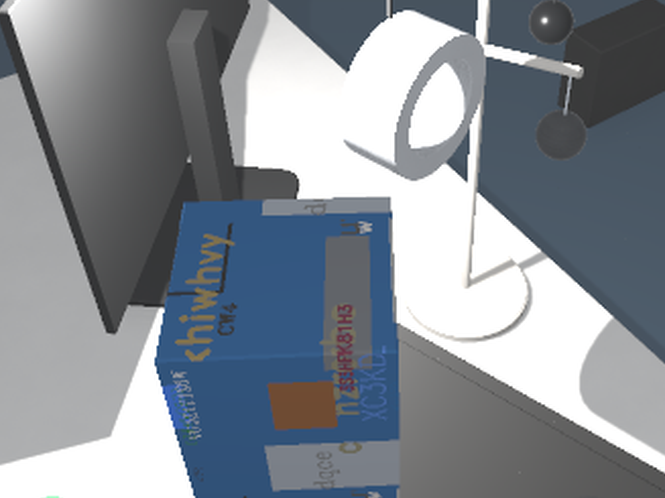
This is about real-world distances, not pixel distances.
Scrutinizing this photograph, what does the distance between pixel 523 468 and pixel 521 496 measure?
0.055 ft

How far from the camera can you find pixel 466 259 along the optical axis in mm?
955

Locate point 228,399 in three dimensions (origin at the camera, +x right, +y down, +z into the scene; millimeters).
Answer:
(-31, 45, 294)

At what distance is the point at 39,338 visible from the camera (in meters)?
0.996

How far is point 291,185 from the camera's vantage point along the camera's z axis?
111.8 centimetres

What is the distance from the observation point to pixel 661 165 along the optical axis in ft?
7.175

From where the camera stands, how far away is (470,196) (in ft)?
2.921

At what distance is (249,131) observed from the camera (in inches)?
47.55

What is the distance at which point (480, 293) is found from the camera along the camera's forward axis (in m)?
0.982

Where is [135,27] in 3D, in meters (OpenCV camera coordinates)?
(-0.163, -0.184, 0.787)

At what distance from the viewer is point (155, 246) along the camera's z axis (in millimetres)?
1061

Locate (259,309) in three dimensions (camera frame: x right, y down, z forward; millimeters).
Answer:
(-22, 18, 291)

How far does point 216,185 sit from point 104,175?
238 millimetres

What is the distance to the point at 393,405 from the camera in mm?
296
